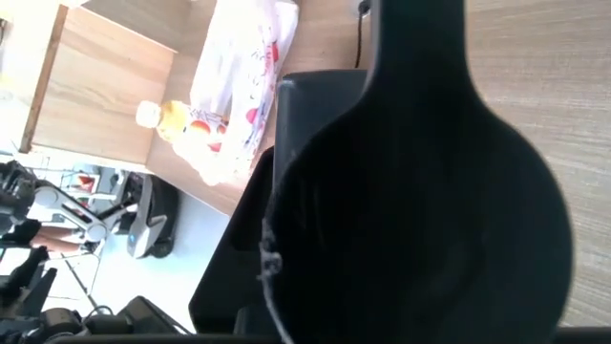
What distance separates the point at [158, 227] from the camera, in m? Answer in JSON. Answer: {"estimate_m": 1.969}
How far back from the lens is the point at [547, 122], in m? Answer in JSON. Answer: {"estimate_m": 0.302}
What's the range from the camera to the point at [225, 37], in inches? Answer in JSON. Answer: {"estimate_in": 24.6}
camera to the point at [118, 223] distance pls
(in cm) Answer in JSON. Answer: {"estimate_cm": 209.7}
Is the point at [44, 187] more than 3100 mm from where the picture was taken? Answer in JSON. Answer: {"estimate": false}
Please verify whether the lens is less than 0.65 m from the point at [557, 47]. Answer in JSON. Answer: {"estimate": true}
